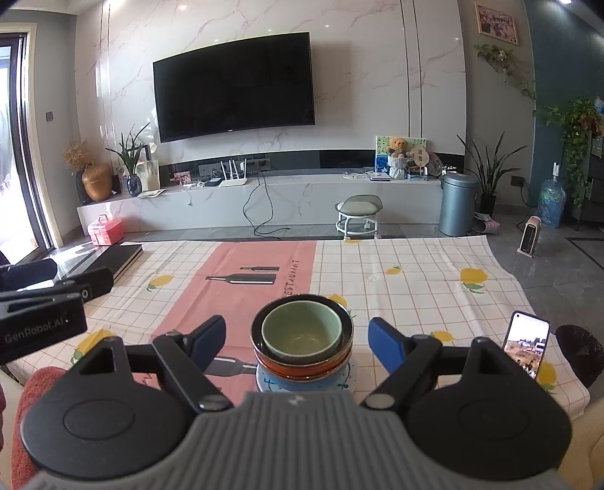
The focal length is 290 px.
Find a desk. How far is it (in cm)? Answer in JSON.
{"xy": [415, 271], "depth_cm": 64.3}
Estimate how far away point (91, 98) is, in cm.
183.5
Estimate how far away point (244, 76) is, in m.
1.663
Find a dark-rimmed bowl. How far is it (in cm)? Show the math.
Pixel: (345, 331)
Endpoints: (253, 346), (353, 326)
Span in pixels = √((353 − 253)² + (346 − 326)²) = 102 px
Real span ≈ 12.5 cm
Depth = focal length × real span / span in pixels = 290 × 12.5 / 102 = 35.5 cm
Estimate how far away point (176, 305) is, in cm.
58.5
